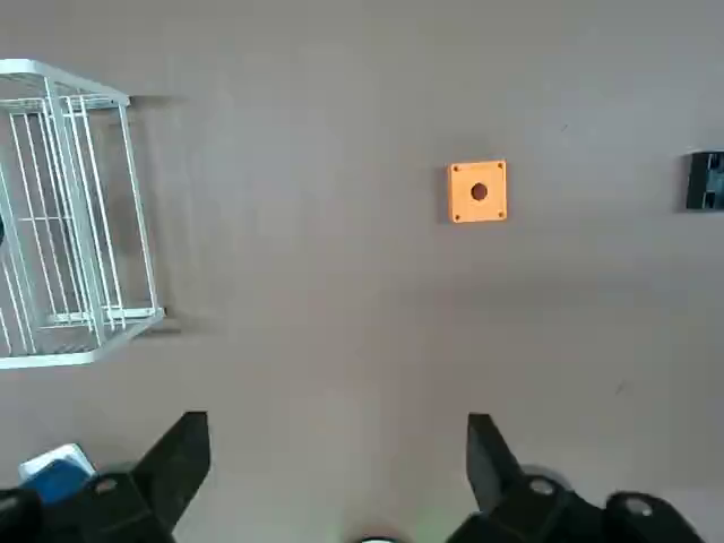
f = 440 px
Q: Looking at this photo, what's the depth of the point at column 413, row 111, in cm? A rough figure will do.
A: about 59 centimetres
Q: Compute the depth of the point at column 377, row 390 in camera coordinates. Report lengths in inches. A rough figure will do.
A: about 26 inches
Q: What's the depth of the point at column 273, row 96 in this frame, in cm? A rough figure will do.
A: about 59 centimetres
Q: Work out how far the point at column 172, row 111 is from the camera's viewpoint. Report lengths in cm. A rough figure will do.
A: about 59 centimetres
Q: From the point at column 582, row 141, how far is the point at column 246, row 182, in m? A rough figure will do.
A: about 0.46 metres
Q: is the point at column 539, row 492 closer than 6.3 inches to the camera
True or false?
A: true
